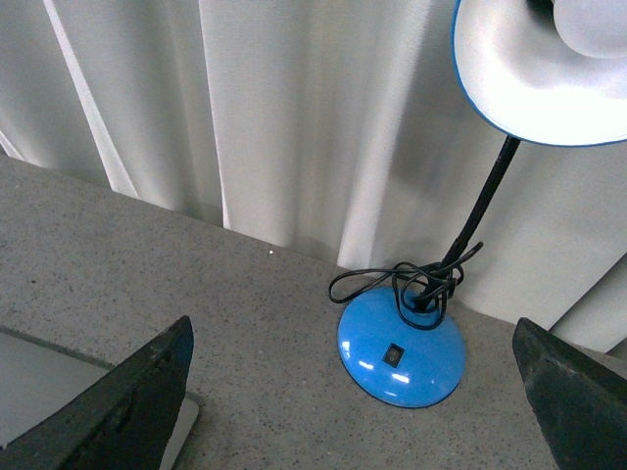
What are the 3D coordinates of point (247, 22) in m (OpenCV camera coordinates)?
(-0.053, -0.174, 0.309)

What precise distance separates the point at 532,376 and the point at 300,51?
32.1cm

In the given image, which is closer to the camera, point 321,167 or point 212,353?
point 212,353

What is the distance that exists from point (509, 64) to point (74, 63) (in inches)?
15.83

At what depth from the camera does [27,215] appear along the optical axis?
50.3cm

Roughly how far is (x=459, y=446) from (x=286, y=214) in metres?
0.31

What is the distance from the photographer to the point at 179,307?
43.5cm

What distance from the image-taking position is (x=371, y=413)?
37.9cm

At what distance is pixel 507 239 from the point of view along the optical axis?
0.39 meters

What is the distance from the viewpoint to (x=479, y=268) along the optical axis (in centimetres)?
43.5

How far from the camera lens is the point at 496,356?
43.7cm

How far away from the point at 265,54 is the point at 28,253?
14.67 inches

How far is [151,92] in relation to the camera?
428 millimetres

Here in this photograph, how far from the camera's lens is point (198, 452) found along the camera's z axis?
0.34 m

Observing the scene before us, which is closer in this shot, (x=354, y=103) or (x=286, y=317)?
(x=354, y=103)

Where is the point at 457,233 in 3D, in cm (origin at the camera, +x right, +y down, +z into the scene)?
(15.5, -0.7, 42.2)

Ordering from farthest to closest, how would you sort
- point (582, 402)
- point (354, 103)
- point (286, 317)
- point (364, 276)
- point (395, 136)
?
point (364, 276)
point (286, 317)
point (354, 103)
point (395, 136)
point (582, 402)

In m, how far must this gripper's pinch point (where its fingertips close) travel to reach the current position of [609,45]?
0.16

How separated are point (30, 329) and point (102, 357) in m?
0.09

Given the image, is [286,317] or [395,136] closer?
[395,136]

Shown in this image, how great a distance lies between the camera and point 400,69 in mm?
297

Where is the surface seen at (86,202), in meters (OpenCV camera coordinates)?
(-0.312, -0.052, 0.532)

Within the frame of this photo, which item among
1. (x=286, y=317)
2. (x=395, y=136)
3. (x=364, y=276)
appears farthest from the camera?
(x=364, y=276)

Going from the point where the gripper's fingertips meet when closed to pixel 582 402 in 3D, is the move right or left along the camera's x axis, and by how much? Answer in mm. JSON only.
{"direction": "right", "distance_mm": 46}

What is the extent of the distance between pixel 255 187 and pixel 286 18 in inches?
7.36

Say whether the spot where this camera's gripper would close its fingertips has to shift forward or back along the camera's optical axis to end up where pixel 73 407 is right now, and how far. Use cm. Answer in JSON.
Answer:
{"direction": "back", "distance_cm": 3.4}

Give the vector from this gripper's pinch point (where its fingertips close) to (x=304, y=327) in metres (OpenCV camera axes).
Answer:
(-0.019, 0.076, 0.336)
